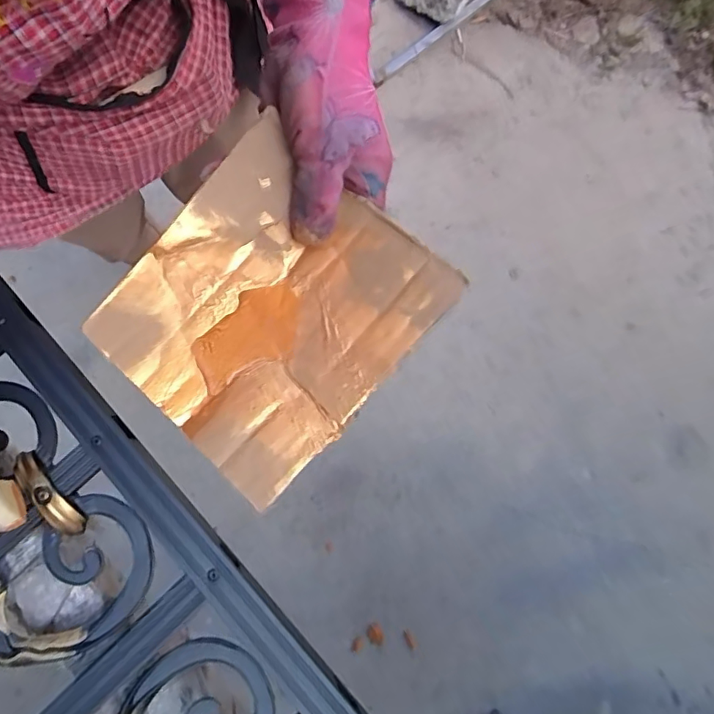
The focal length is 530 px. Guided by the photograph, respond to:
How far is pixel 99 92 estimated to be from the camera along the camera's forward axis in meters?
0.28

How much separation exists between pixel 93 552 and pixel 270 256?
29.6 cm

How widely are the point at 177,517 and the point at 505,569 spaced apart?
93.5 cm

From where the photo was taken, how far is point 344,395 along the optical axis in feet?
0.90

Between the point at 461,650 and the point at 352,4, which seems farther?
the point at 461,650

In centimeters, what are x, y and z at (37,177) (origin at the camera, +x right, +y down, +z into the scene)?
(-23.4, -13.1, 33.8)

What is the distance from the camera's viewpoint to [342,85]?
245 mm

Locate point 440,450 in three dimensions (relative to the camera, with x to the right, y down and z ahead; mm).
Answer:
(156, 190, 1224)

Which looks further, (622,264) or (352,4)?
(622,264)

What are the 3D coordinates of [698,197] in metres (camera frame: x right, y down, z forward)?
(0.754, -0.381, 1.378)

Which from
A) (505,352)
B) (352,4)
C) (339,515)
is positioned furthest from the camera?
(505,352)

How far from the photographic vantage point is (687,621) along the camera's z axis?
1.29 m

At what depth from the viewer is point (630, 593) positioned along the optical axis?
126.5 centimetres

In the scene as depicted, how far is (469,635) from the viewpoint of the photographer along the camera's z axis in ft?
3.83

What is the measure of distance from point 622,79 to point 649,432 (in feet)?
2.66

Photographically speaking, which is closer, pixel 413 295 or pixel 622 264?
pixel 413 295

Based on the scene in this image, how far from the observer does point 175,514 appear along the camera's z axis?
411 mm

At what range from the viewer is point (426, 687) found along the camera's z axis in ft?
3.77

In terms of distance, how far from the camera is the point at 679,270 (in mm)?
1343

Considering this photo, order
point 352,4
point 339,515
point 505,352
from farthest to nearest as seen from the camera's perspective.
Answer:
point 505,352 → point 339,515 → point 352,4

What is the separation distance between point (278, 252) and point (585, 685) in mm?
1245

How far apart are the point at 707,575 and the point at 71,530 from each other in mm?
1305

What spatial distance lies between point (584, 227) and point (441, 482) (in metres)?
0.66
